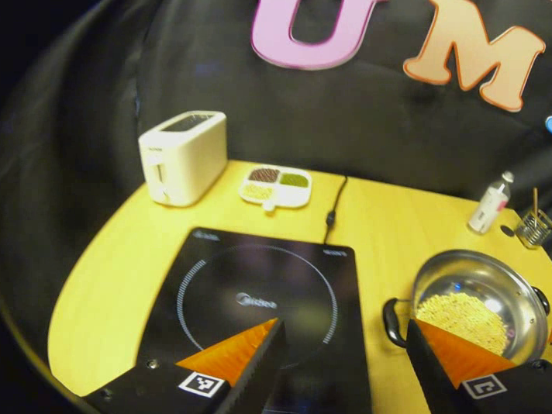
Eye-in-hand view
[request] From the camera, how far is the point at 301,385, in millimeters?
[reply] about 190 mm
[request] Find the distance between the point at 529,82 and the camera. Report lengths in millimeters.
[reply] about 274 mm
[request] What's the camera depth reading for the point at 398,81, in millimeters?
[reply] about 429 mm
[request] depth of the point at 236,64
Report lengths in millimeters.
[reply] about 523 mm
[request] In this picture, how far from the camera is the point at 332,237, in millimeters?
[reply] about 452 mm
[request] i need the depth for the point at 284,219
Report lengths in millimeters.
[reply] about 486 mm
